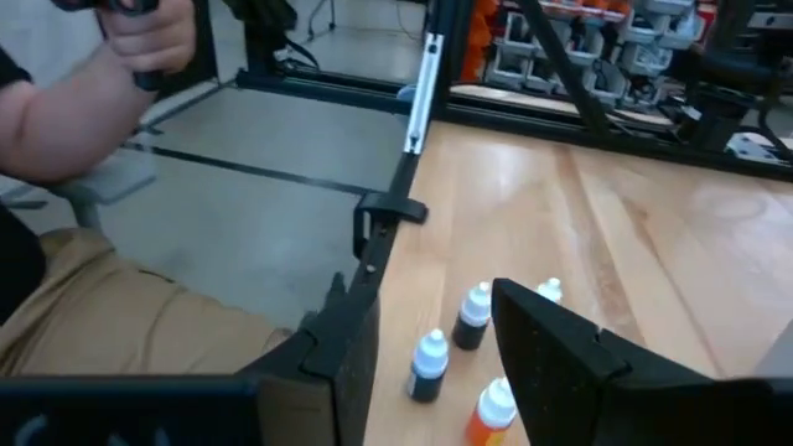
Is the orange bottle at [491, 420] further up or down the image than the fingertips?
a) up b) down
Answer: b)
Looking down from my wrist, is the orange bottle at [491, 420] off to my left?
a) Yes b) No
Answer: b)
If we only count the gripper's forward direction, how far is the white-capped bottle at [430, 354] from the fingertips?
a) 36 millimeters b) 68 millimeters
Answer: b)
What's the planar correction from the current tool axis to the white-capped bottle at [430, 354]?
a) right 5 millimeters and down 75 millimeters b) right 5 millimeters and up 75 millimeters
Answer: a)
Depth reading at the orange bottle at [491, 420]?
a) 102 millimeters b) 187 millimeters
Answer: b)
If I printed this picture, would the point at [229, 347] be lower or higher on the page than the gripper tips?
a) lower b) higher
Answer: a)
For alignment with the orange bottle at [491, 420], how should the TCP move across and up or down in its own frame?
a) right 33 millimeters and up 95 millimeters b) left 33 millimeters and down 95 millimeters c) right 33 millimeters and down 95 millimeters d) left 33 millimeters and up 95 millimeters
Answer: c)
